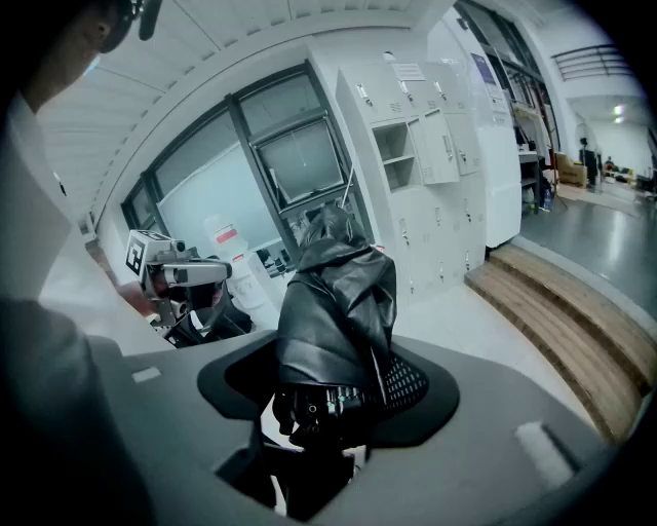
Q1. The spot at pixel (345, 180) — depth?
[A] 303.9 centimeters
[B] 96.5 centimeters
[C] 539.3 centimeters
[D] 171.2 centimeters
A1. [D]

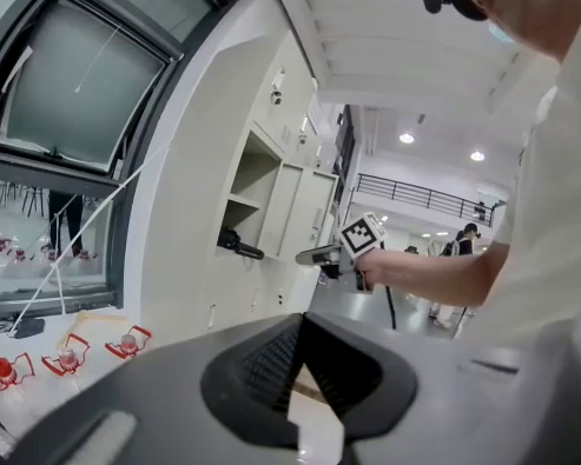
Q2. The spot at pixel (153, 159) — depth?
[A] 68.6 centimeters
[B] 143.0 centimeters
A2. [A]

